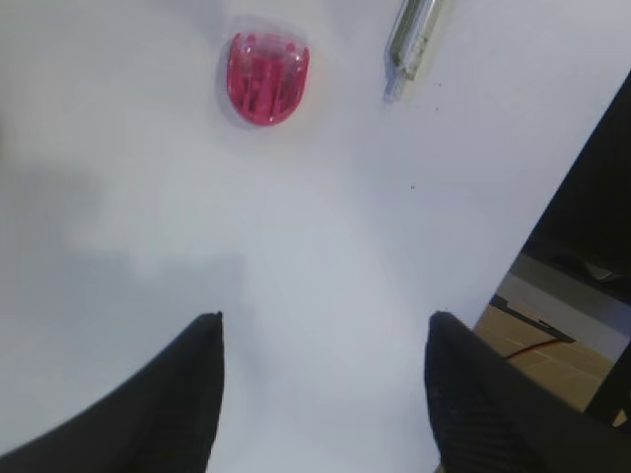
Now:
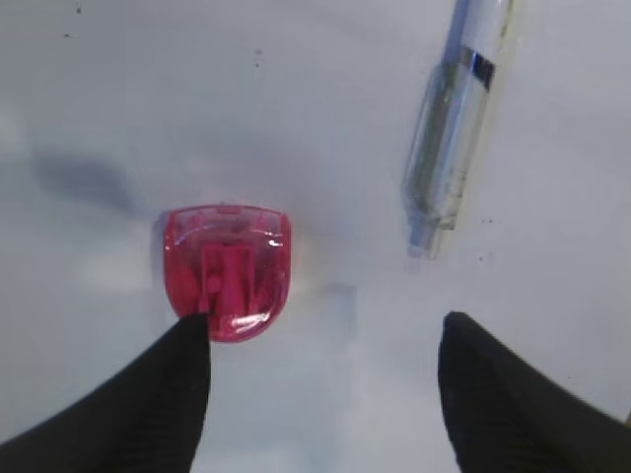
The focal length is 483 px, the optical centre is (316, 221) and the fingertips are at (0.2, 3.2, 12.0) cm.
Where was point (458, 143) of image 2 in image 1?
[424, 16]
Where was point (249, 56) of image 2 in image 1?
out of view
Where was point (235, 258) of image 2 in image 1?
[272, 71]
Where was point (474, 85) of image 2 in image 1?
out of view
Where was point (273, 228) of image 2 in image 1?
[298, 55]
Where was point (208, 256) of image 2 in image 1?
[256, 66]
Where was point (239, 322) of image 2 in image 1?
[266, 114]
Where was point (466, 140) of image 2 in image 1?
[429, 16]
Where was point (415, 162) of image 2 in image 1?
[397, 29]
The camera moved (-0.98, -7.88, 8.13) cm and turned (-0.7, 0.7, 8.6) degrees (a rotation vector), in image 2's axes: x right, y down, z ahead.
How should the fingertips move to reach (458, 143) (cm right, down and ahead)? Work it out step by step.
Match in image 1: (424, 16)
Lens distortion: small
With the camera's turn undone = (424, 16) rotated by (0.7, -0.7, -8.6) degrees = (386, -4)
Disparity in y = -4 - 143 = -147 px
Pixels from centre = -4 - 221 = -225 px
Depth = (focal length * move down - pixels from centre * move ahead) / disparity = (483 * (-7.88) - (-225) * 8.13) / (-147) = (-3806.04 - (-1829.25)) / (-147) = -1976.79 / (-147) = 13.4 cm
Right of the camera = (x - centre x) * depth / focal length = (458 - 316) * 13.4 / 483 = 3.9 cm
Down from the camera = (y - centre y) * depth / focal length = (143 - 221) * 13.4 / 483 = -2.2 cm
Offset = (right, down, depth) - fingertips = (3.9, -2.2, 13.4) - (0.2, 3.2, 12.0) = (3.7, -5.4, 1.4) cm
Would the fingertips close on that exact spot? no
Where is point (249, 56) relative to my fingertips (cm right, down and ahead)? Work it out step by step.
Match in image 1: out of view, so can't triangulate
Depth ~ 14.0 cm
Right of the camera = (x - centre x) * depth / focal length = (249 - 316) * 14.0 / 483 = -1.9 cm
Down from the camera = (y - centre y) * depth / focal length = (56 - 221) * 14.0 / 483 = -4.8 cm
Offset = (right, down, depth) - fingertips = (-1.9, -4.8, 14.0) - (0.2, 3.2, 12.0) = (-2.1, -8.0, 2.0) cm
Would the fingertips close on that exact spot? no
